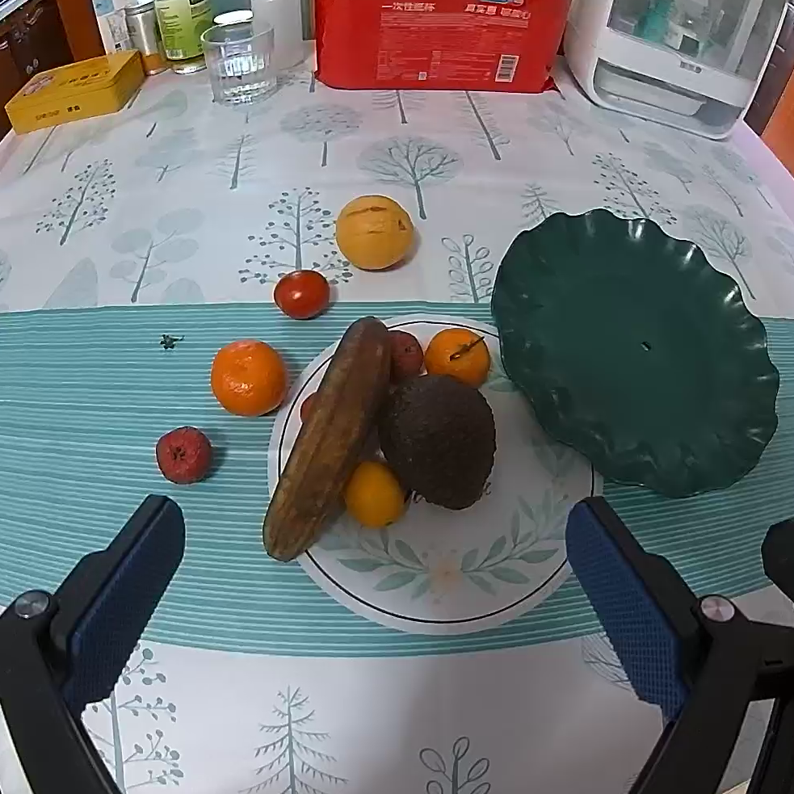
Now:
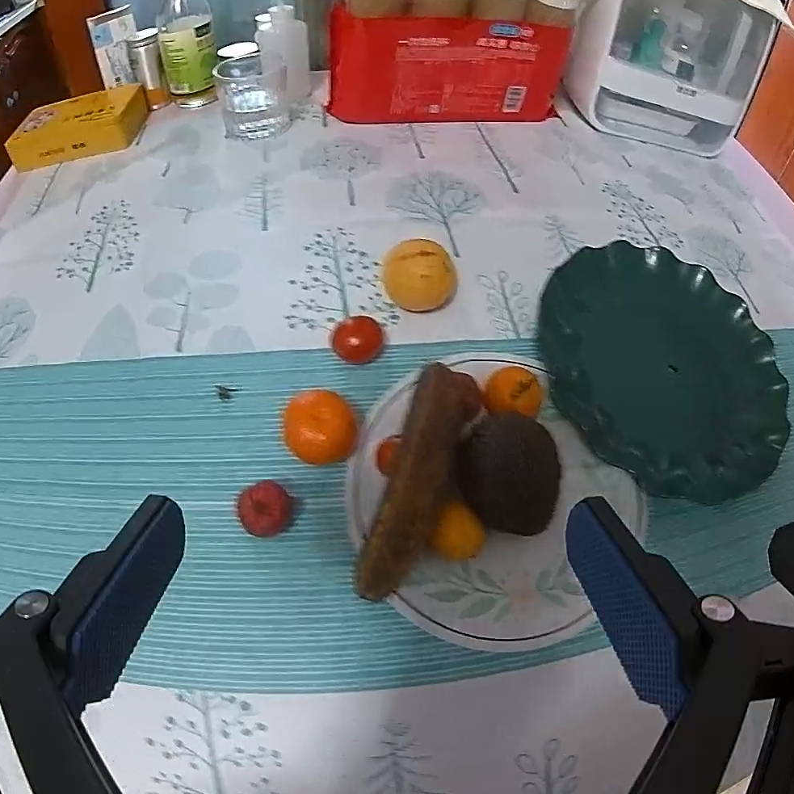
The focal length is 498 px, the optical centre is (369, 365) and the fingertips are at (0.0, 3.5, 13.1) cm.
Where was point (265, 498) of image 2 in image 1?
[185, 445]
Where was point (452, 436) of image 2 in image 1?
[373, 394]
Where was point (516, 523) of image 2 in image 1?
[441, 494]
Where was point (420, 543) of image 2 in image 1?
[332, 504]
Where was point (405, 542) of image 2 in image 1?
[313, 501]
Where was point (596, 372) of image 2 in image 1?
[555, 343]
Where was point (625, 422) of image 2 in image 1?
[583, 399]
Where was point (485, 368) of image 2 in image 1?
[430, 330]
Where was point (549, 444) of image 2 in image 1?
[486, 413]
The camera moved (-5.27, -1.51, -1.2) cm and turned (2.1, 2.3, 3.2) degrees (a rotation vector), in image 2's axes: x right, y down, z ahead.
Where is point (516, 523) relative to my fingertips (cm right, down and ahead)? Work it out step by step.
Same point in image 1: (441, 494)
Lens distortion: too large to triangulate
Estimated depth ~ 25.8 cm
Right of the camera ~ 8.2 cm
Down from the camera ~ 8.7 cm
From the fingertips = (right, down, depth) - fingertips = (8.2, 8.7, 25.8) - (0.0, 3.5, 13.1) = (8.2, 5.2, 12.7) cm
Between the fingers? no
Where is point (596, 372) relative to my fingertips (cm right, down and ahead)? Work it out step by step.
Same point in image 1: (555, 343)
Lens distortion: too large to triangulate
Estimated depth ~ 33.9 cm
Right of the camera ~ 16.7 cm
Down from the camera ~ 0.5 cm
From the fingertips = (right, down, depth) - fingertips = (16.7, 0.5, 33.9) - (0.0, 3.5, 13.1) = (16.7, -3.0, 20.8) cm
Between the fingers? no
